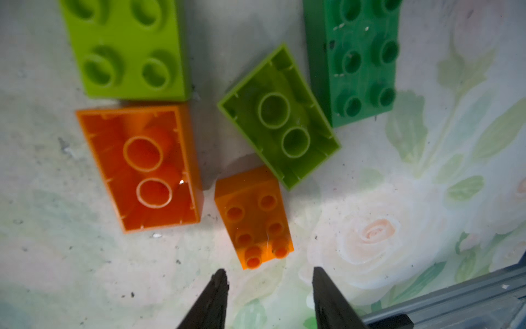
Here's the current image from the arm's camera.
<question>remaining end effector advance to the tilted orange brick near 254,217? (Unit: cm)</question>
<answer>1.1 cm ahead.</answer>
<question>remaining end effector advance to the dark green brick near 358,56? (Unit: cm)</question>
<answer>2.2 cm ahead.</answer>
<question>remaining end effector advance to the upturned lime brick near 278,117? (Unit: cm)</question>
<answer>1.5 cm ahead.</answer>
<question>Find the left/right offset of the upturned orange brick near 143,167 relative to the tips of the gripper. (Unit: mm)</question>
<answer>Maybe 48 mm left.</answer>
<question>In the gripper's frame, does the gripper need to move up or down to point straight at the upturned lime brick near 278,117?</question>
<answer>It's up.</answer>
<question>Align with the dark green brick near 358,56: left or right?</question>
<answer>I'm going with right.</answer>
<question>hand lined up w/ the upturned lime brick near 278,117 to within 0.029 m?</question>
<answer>no</answer>
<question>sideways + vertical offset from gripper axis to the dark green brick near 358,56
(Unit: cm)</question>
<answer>You'd move 3.6 cm right and 9.2 cm up.</answer>
